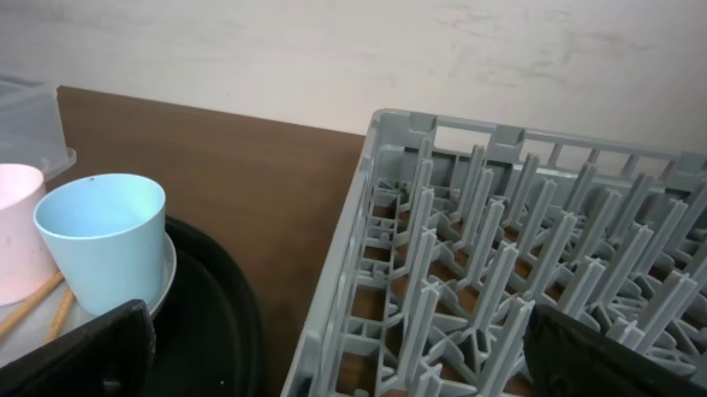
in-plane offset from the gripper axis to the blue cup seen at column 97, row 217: 18.8 cm left, 8.2 cm down.
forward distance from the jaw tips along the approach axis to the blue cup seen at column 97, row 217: 19.1 cm.
